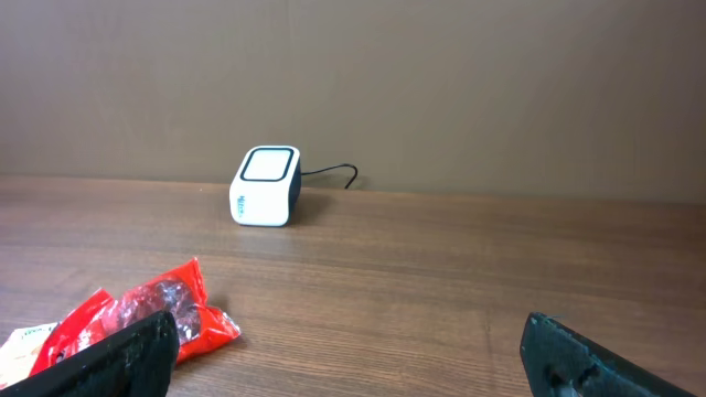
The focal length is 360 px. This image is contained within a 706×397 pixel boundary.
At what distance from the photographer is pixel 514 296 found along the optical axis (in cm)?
37.9

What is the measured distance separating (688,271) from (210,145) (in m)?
0.724

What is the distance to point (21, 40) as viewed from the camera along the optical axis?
2.106ft

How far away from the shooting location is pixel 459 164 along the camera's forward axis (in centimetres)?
59.9

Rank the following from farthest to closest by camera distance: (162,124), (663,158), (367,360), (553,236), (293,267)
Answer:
(162,124)
(663,158)
(553,236)
(293,267)
(367,360)

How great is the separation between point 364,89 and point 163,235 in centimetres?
37.5

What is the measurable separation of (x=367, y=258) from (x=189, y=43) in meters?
0.465

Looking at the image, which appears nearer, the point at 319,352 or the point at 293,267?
the point at 319,352

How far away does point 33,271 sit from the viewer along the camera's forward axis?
1.455 feet

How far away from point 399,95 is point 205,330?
1.414 ft

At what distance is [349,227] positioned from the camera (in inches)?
20.55

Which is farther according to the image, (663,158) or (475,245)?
(663,158)

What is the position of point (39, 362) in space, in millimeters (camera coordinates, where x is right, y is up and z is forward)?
(-242, -129, 277)

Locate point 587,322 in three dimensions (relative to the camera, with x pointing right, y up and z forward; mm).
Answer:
(230, -121, 343)

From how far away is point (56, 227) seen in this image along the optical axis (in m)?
0.544

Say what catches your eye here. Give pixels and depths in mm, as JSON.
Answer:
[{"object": "scanner", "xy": [266, 185], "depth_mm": 512}]

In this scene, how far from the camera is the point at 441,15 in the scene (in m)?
0.511

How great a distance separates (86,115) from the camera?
0.685 metres
